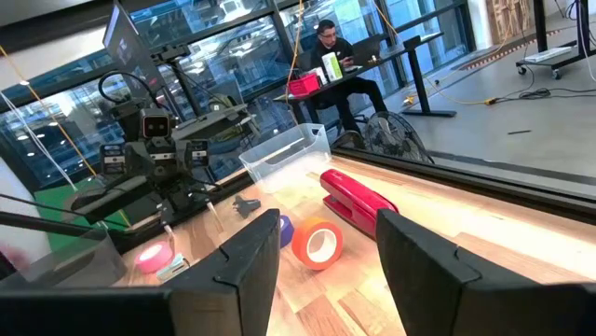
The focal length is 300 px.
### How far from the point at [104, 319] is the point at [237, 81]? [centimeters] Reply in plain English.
Around 429 cm.

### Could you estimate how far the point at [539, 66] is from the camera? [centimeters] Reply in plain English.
The camera is 348 cm from the point at [539, 66].

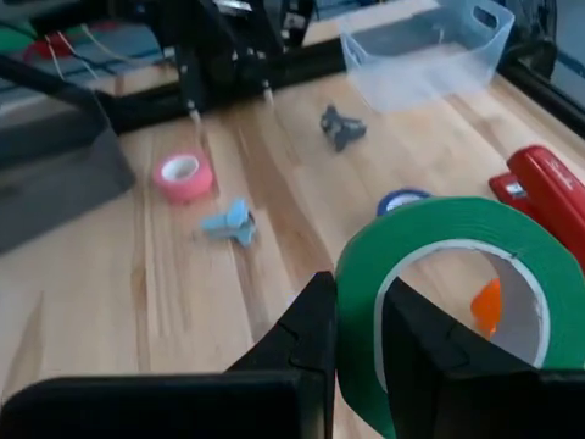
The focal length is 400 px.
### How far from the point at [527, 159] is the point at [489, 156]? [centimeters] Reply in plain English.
Around 9 cm.

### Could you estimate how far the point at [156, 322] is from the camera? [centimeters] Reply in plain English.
The camera is 36 cm from the point at [156, 322].

